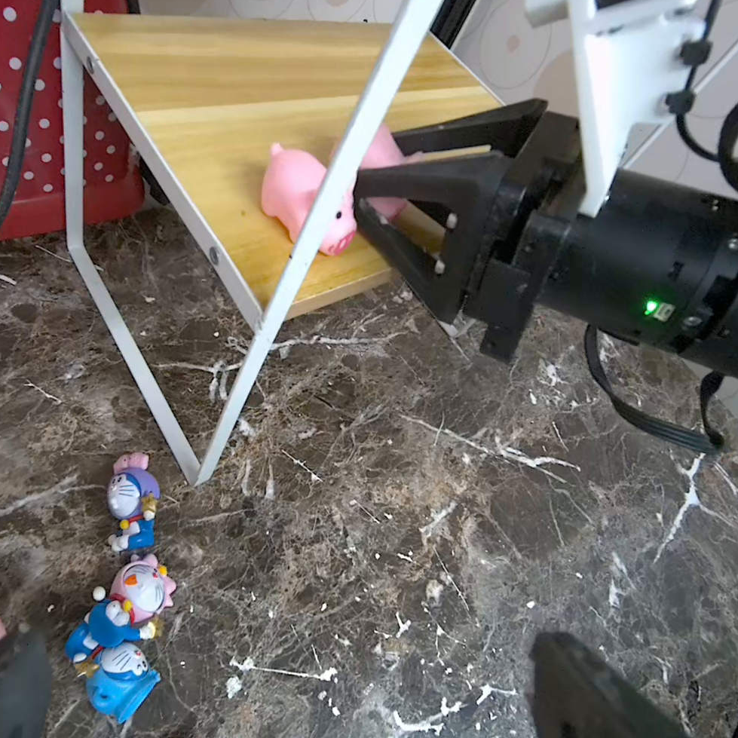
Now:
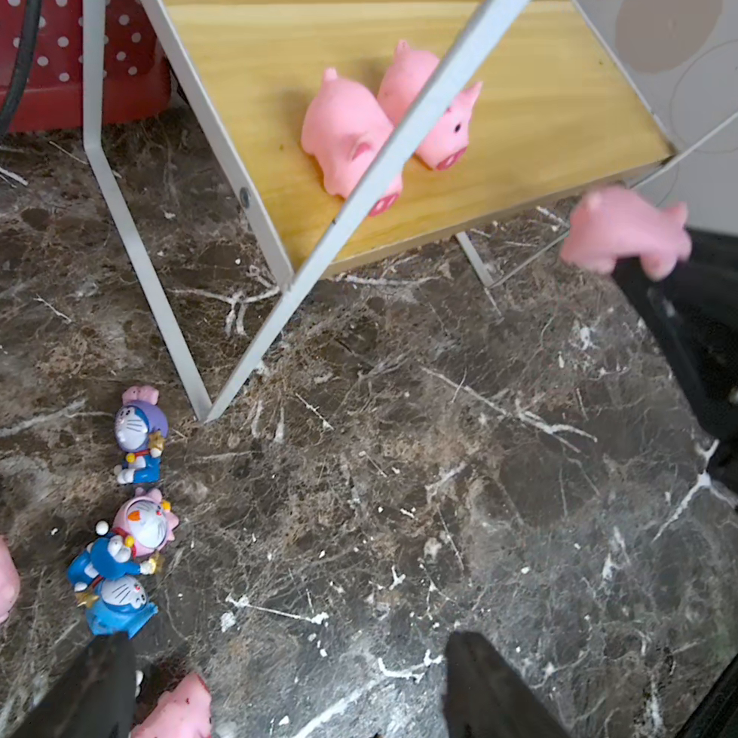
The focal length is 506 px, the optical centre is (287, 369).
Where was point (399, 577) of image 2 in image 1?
[405, 623]
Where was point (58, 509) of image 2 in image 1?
[54, 585]
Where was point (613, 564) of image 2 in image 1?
[618, 590]
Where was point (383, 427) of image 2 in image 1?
[370, 475]
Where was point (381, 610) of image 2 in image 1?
[390, 659]
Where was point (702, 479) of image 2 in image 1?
[690, 497]
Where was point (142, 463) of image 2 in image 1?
[136, 529]
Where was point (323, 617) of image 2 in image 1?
[331, 673]
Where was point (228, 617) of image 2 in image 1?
[233, 682]
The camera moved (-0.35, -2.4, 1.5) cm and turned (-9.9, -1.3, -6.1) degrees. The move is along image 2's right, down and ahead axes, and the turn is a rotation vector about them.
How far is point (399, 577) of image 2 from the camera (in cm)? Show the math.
In image 1: (405, 623)
Lens distortion: small, but non-square pixels can throw off triangulation
Depth by eye ~ 32.8 cm
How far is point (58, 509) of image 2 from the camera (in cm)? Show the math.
In image 1: (54, 585)
Lens distortion: small, but non-square pixels can throw off triangulation
Depth by eye ~ 27.4 cm
